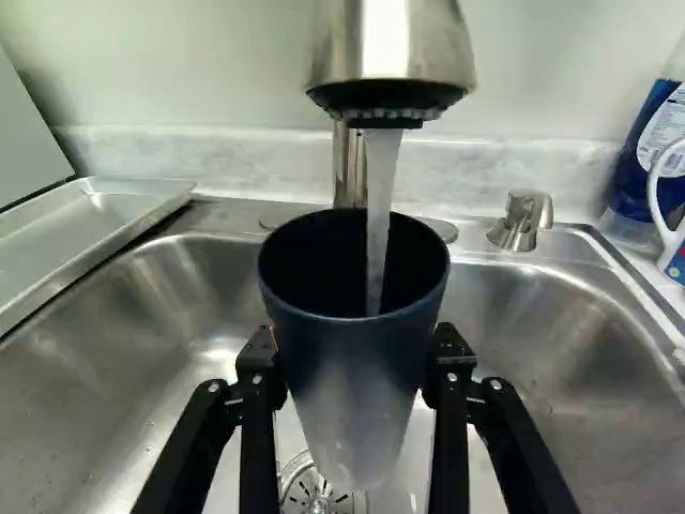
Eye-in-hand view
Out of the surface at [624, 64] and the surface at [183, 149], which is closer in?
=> The surface at [624, 64] is the nearer one.
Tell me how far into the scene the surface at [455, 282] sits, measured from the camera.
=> It's about 0.300 metres away.
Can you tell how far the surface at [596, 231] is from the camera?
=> Close to 0.325 metres.
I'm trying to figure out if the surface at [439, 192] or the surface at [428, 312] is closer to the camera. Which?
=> Should be the surface at [428, 312].
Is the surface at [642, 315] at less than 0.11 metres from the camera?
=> no
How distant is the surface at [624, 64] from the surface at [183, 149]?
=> About 0.583 metres apart.
